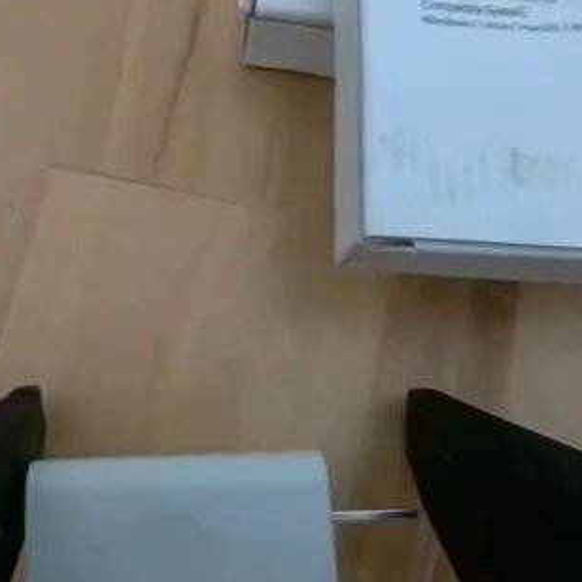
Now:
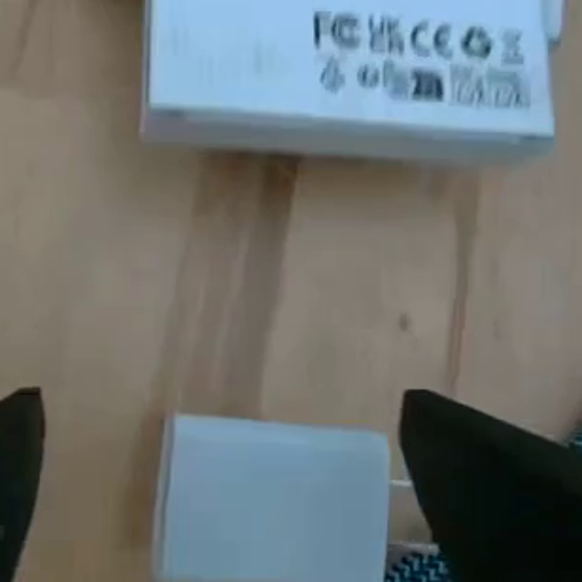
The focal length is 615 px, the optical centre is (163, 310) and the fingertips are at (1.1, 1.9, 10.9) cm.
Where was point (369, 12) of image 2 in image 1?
out of view
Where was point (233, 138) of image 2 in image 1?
[475, 268]
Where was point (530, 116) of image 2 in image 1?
out of view
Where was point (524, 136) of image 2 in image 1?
out of view
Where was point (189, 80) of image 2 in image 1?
[419, 197]
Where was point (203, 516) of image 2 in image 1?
out of view
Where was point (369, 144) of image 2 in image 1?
out of view
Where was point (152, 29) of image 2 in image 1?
[364, 134]
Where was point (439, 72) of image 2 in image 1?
out of view
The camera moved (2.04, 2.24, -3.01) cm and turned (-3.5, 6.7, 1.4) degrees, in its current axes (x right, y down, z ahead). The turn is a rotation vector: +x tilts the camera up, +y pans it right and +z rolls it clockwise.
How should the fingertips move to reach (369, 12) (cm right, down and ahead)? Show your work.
Match in image 1: out of view, so can't triangulate
Depth by eye ≈ 12.5 cm
Right of the camera = (x - centre x) * depth / focal length = (369 - 163) * 12.5 / 615 = 4.2 cm
Down from the camera = (y - centre y) * depth / focal length = (12 - 310) * 12.5 / 615 = -6.1 cm
From the fingertips = (right, down, depth) - fingertips = (4.2, -6.1, 12.5) - (1.1, 1.9, 10.9) = (3.1, -8.0, 1.6) cm
Between the fingers? no
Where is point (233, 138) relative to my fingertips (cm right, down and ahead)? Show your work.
Match in image 1: (475, 268)
Lens distortion: small
Corrected for the turn = (475, 268) rotated by (3.5, -6.7, -1.4) degrees = (389, 227)
Parallax in x = 389 - 233 = 156 px
Pixels from centre = 389 - 163 = 226 px
Depth = (focal length * move right - pixels from centre * move ahead) / parallax = (615 * 2.04 - 226 * (-3.01)) / 156 = (1254.6 - (-680.26)) / 156 = 1934.86 / 156 = 12.4 cm
Right of the camera = (x - centre x) * depth / focal length = (233 - 163) * 12.4 / 615 = 1.4 cm
Down from the camera = (y - centre y) * depth / focal length = (138 - 310) * 12.4 / 615 = -3.5 cm
From the fingertips = (right, down, depth) - fingertips = (1.4, -3.5, 12.4) - (1.1, 1.9, 10.9) = (0.3, -5.4, 1.5) cm
Between the fingers? no
